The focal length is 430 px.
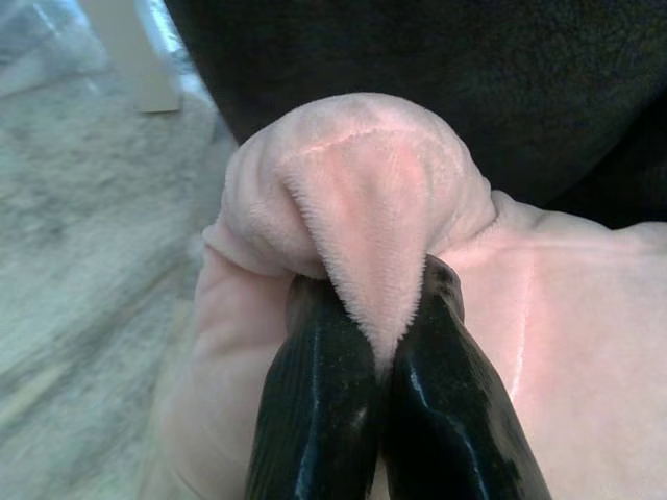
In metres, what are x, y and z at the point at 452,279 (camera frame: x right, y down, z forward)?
(0.023, 0.006, 0.079)

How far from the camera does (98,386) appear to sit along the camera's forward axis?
38.8 cm

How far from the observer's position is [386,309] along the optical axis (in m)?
0.063

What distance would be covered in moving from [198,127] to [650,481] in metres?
0.502

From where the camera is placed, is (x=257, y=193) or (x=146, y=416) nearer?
(x=257, y=193)

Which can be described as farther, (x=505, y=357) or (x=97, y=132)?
(x=97, y=132)

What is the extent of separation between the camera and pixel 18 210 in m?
0.450

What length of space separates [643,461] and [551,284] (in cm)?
4.8

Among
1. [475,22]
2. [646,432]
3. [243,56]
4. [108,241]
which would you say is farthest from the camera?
[108,241]

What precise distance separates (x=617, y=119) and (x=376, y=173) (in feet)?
0.510

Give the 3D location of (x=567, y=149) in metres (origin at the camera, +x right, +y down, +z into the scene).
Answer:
(0.105, -0.043, 0.187)

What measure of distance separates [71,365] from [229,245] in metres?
0.376

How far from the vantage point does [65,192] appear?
459mm

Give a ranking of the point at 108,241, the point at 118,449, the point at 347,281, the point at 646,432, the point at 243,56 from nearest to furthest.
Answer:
the point at 347,281 → the point at 646,432 → the point at 243,56 → the point at 118,449 → the point at 108,241

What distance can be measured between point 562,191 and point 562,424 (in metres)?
0.155

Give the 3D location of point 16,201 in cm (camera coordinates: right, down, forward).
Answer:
(-34.3, -4.7, 45.5)

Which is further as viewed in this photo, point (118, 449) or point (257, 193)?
point (118, 449)

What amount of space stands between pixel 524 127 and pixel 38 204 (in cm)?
48.6

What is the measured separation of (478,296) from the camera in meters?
0.112

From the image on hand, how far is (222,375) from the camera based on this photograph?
11.9 cm

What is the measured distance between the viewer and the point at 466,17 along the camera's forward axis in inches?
5.51

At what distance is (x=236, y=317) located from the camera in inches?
4.83

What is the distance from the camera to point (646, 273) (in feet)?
0.437
